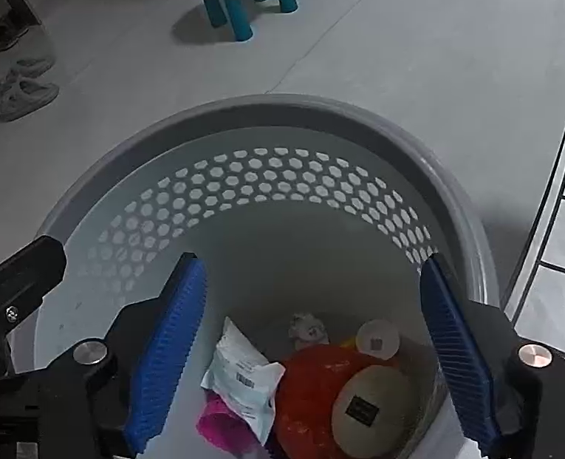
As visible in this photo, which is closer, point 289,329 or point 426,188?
point 426,188

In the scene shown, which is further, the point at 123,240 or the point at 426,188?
the point at 123,240

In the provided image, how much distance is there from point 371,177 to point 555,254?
4.59 inches

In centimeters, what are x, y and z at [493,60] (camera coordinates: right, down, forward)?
(48.0, -37.3, 89.9)

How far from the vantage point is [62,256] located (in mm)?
150

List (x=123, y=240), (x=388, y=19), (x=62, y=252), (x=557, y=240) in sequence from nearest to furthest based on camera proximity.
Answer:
(x=62, y=252) → (x=557, y=240) → (x=123, y=240) → (x=388, y=19)

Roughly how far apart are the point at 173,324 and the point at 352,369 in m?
0.282

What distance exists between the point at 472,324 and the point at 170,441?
0.318 m

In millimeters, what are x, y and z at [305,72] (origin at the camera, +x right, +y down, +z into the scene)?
(52, -367, 1018)

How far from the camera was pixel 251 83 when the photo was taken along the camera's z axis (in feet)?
3.419

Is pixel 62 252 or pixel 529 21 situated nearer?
pixel 62 252

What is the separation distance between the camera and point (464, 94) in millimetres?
865

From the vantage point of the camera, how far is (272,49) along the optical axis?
1.098 m

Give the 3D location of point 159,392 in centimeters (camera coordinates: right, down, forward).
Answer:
(-2.5, 3.4, 8.6)

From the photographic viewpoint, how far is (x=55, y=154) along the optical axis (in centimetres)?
110.0

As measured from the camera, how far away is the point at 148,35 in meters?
1.321

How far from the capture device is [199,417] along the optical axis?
1.285 feet

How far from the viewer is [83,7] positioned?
166.7 cm

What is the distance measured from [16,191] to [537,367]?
1257 mm

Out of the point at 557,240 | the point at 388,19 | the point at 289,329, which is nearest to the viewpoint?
the point at 557,240

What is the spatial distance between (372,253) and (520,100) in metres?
0.711

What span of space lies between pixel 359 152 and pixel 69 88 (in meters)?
1.306

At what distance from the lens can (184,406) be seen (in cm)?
38.9
